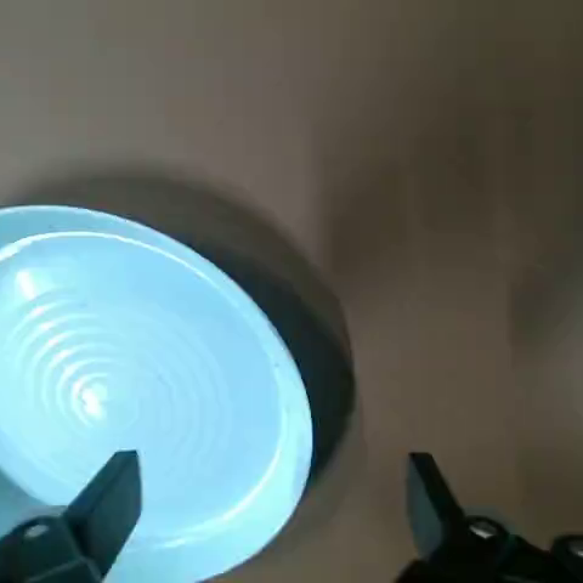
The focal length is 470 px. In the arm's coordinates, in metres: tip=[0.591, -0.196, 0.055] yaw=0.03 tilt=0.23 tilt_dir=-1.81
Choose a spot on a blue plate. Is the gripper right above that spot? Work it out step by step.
Blue plate: at (89, 339)
Where the gripper would land: (288, 391)
Offset right in the picture ≈ -0.085 m
Offset up in the picture ≈ 0.020 m
Picture right, in the arm's axes = (cos(yaw), sin(yaw)) = (cos(0.03), sin(0.03)) = (1.000, 0.030)
Picture up, in the arm's axes = (-sin(yaw), cos(yaw)) = (-0.030, 1.000)
Move = offset right * picture right + offset up * picture up = -0.085 * (1.000, 0.030) + 0.020 * (-0.030, 1.000) = (-0.086, 0.017) m
Target = tip + move = (0.591, -0.196) + (-0.086, 0.017) = (0.505, -0.179) m
Length of the move = sqrt((-0.086)^2 + 0.017^2) = 0.088 m
Lined up (within 0.02 m)? 0.088 >= 0.02, so no
